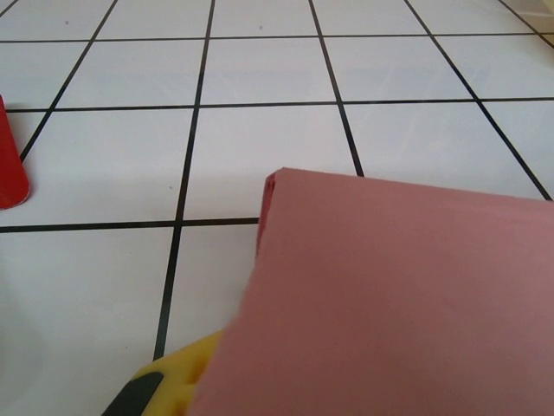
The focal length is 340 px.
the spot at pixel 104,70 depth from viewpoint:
26.4 centimeters
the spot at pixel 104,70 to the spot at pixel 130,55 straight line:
2.7 centimeters
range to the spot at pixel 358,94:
24.6 centimeters
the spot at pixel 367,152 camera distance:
20.8 centimeters
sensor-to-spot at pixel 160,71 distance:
26.4 centimeters
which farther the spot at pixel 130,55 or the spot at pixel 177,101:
the spot at pixel 130,55
